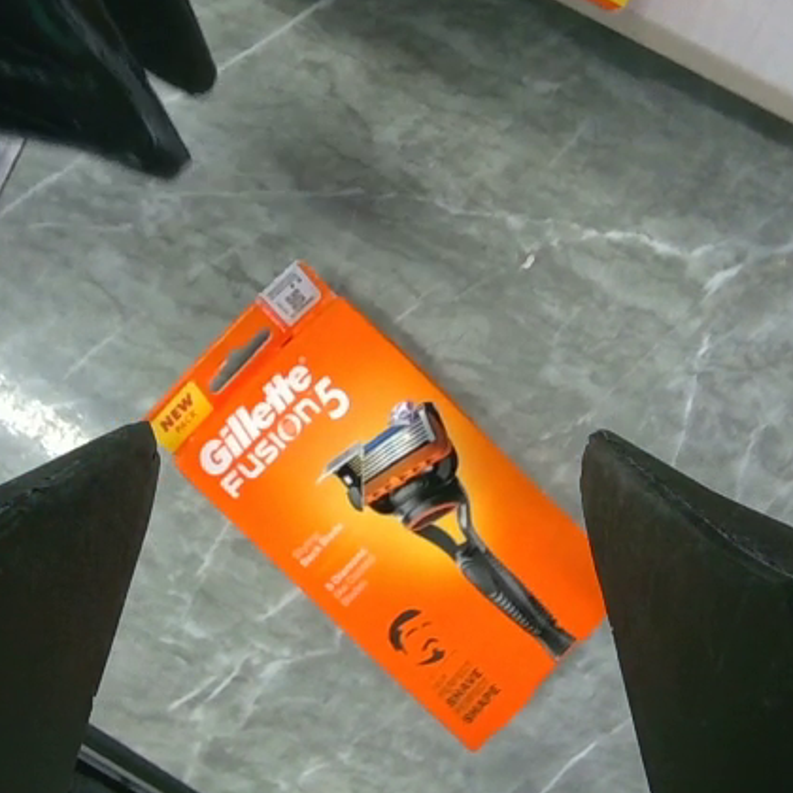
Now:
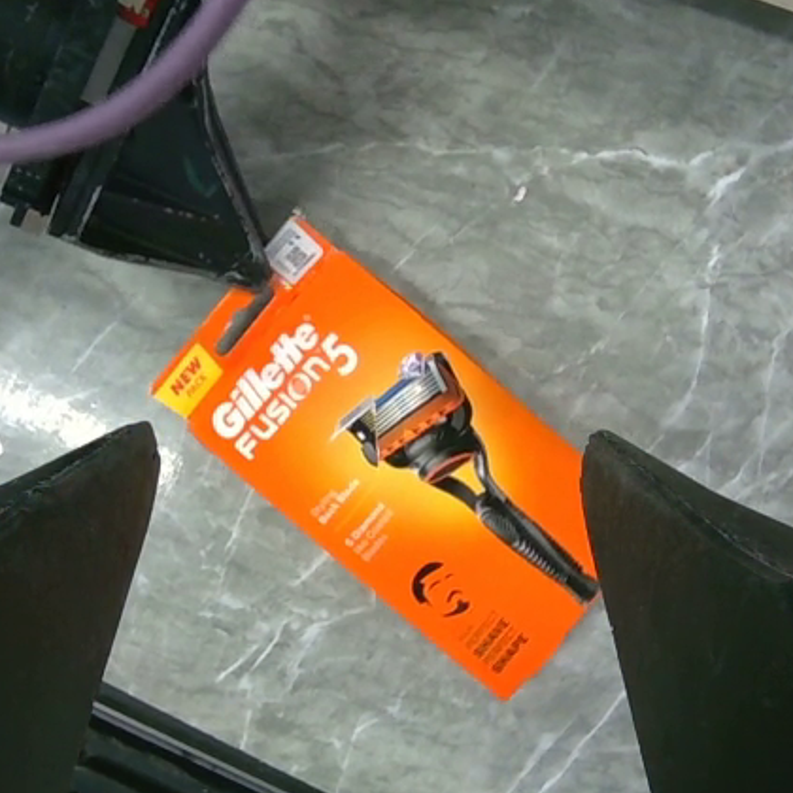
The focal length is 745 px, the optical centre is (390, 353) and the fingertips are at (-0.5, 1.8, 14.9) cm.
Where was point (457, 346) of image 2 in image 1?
[450, 400]
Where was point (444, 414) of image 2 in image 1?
[431, 463]
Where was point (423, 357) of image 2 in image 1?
[414, 406]
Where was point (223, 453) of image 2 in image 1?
[208, 490]
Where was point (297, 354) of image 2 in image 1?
[289, 395]
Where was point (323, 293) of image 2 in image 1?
[320, 337]
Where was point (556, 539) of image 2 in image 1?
[532, 592]
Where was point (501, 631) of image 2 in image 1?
[474, 681]
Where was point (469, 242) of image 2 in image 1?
[473, 302]
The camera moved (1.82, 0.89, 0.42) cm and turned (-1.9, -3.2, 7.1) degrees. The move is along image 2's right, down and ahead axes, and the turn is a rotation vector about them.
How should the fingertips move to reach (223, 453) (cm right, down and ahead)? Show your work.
Match in image 1: (208, 490)
Lens distortion: small
With the camera's turn undone = (208, 490) rotated by (1.9, 3.2, -7.1) degrees = (269, 482)
Disparity in x = 269 - 223 = 46 px
Pixels from centre = 269 - 390 = -121 px
Depth = (focal length * move right - pixels from centre * move ahead) / disparity = (745 * 1.82 - (-121) * 0.42) / 46 = (1355.9 - (-50.82)) / 46 = 1406.72 / 46 = 30.6 cm
Right of the camera = (x - centre x) * depth / focal length = (223 - 390) * 30.6 / 745 = -6.9 cm
Down from the camera = (y - centre y) * depth / focal length = (453 - 353) * 30.6 / 745 = 4.1 cm
Offset = (right, down, depth) - fingertips = (-6.9, 4.1, 30.6) - (-0.5, 1.8, 14.9) = (-6.4, 2.3, 15.7) cm
Is that point where the fingertips would close? no
